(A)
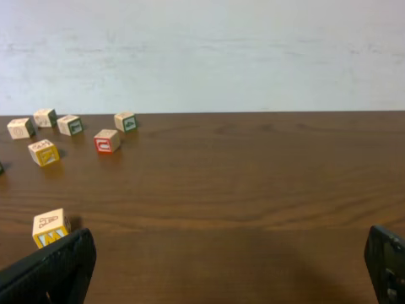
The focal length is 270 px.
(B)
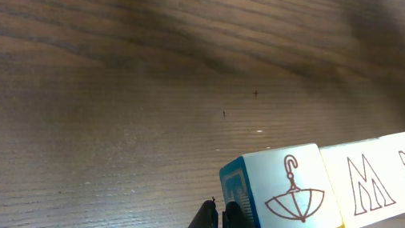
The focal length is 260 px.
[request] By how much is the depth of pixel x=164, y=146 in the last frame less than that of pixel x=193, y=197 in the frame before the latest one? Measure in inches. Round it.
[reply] 7
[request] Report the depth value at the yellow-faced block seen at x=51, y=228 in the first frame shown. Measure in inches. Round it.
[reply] 12
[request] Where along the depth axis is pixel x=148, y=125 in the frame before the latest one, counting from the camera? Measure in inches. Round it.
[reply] 22
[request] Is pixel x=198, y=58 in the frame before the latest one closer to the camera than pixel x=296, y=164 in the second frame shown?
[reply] No.
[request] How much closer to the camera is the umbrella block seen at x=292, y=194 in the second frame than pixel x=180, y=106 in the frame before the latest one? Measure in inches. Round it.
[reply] 21
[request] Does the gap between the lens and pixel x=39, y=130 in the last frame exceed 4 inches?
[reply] Yes.
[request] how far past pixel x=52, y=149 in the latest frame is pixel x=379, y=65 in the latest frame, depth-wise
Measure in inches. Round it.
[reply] 5
